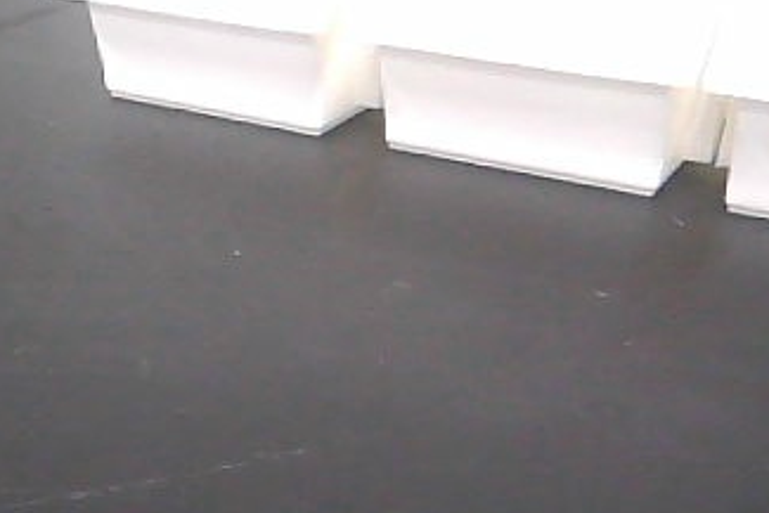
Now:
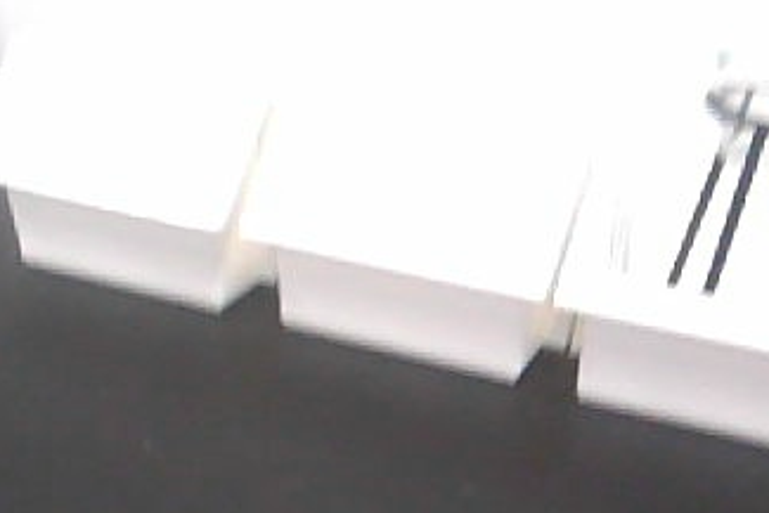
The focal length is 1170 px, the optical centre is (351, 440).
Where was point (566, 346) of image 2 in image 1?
[714, 154]
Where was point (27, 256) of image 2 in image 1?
[112, 87]
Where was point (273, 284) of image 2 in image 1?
[379, 104]
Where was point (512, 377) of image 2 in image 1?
[650, 187]
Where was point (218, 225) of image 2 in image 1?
[316, 29]
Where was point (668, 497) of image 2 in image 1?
out of view
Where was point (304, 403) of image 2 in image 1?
[409, 214]
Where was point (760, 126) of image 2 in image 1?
out of view
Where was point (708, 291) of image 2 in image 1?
out of view
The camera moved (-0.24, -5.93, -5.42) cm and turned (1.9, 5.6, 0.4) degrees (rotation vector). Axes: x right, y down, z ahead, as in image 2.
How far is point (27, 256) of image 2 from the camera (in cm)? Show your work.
Same point in image 1: (112, 87)
Lens distortion: small
Without the rotation = (112, 87) rotated by (-1.9, -5.6, -0.4) degrees = (-9, 123)
Disparity in y = 123 − 256 = -133 px
Pixels from centre = 123 − 440 = -317 px
Depth = (focal length × move down − pixels from centre × move ahead) ÷ disparity = (1170 × (-5.93) − (-317) × (-5.42)) ÷ (-133) = (-6938.1 − 1718.14) ÷ (-133) = -8656.24 ÷ (-133) = 65.1 cm
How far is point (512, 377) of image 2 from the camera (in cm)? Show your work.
Same point in image 1: (650, 187)
Lens distortion: small
Without the rotation = (650, 187) rotated by (-1.9, -5.6, -0.4) degrees = (528, 230)
Disparity in y = 230 − 377 = -147 px
Pixels from centre = 230 − 440 = -210 px
Depth = (focal length × move down − pixels from centre × move ahead) ÷ disparity = (1170 × (-5.93) − (-210) × (-5.42)) ÷ (-147) = (-6938.1 − 1138.2) ÷ (-147) = -8076.3 ÷ (-147) = 54.9 cm
